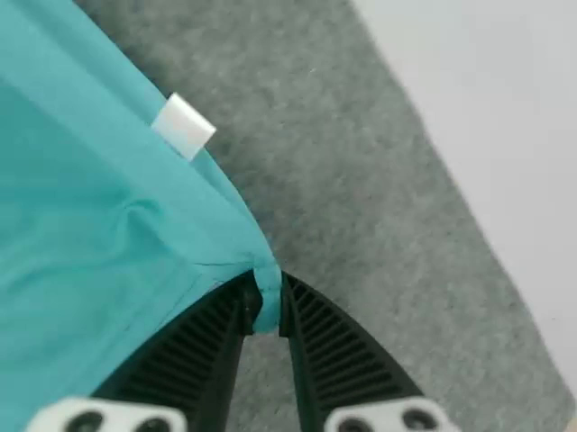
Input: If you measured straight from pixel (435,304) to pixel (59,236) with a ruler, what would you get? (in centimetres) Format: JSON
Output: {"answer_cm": 26.9}
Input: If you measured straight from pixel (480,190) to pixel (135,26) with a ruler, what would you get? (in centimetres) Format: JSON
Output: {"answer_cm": 27.1}
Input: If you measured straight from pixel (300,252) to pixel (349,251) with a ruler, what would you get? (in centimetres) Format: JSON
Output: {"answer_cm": 3.9}
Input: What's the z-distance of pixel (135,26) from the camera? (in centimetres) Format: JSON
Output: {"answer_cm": 20.1}
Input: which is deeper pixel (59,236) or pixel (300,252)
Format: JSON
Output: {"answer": "pixel (300,252)"}
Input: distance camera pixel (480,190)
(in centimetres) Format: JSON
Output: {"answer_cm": 32.9}
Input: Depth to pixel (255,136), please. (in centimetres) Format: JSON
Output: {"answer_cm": 23.7}
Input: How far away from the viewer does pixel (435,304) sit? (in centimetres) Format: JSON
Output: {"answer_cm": 32.5}
